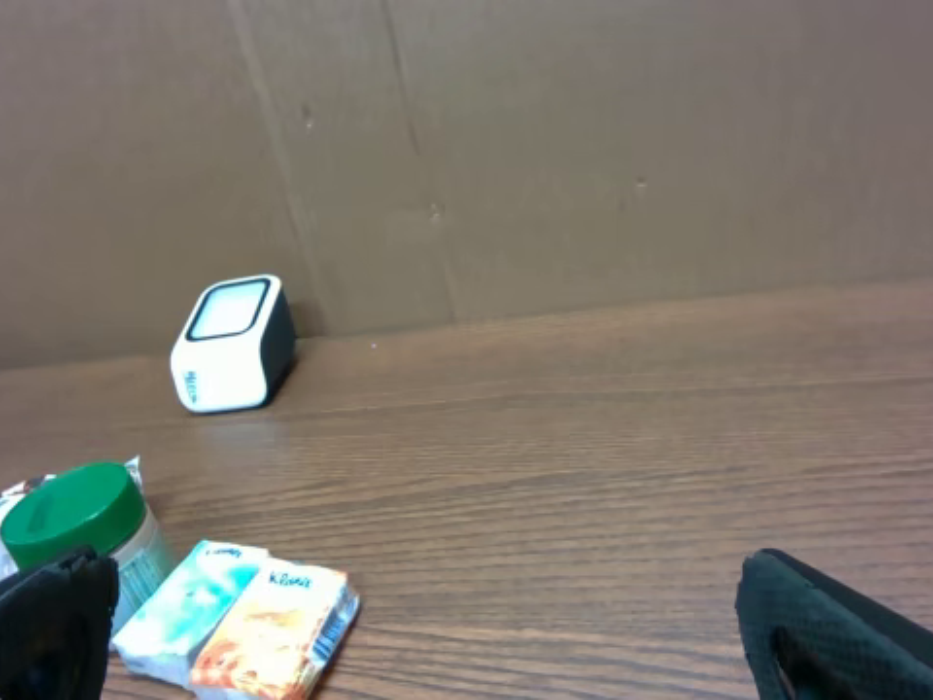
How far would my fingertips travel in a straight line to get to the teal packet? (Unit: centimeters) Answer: Around 27.6 centimetres, I'd say.
